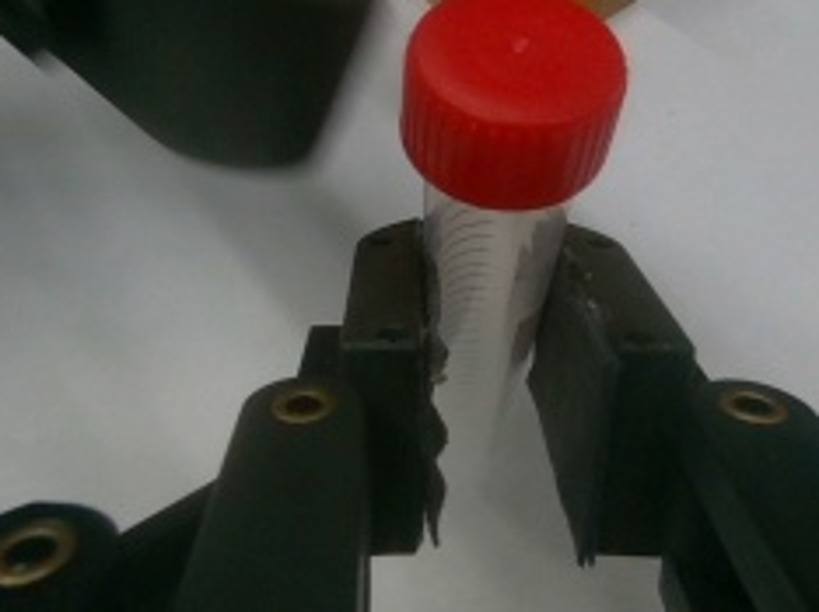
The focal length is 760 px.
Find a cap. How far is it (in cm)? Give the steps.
Pixel: (516, 61)
Edges: (404, 97), (621, 97)
Size in the image = 621 − 404 = 217 px
Physical size ≈ 1.7 cm
Depth = focal length × physical size ÷ size in the image = 760 × 1.7 ÷ 217 = 6.0 cm
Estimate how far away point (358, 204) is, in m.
0.258
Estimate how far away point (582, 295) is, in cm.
8.1
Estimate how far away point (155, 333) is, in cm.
23.2
